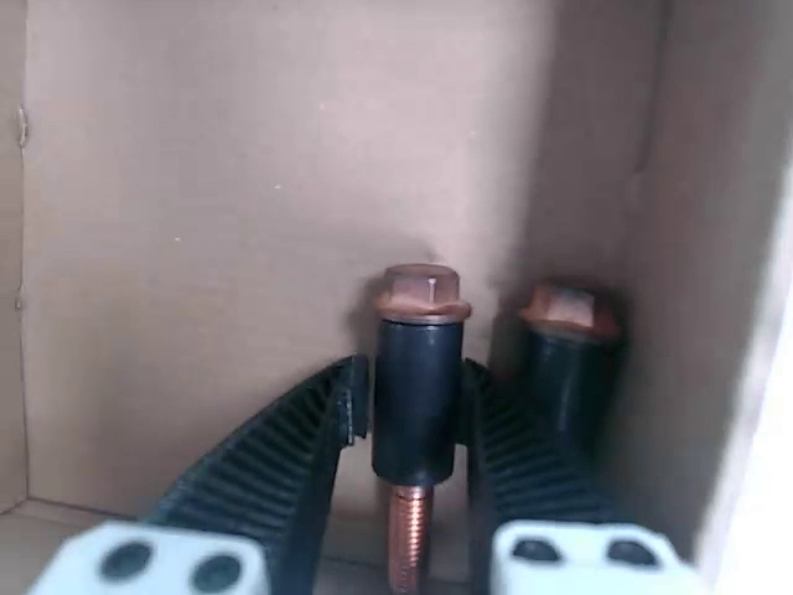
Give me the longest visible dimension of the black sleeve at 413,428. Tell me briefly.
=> Best guess, 3.5 centimetres.
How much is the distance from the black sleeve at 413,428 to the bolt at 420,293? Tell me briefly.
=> roughly 2.9 centimetres
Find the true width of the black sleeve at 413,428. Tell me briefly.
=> Something like 1.9 centimetres.
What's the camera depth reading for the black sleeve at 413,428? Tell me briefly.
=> Maybe 11.9 centimetres.
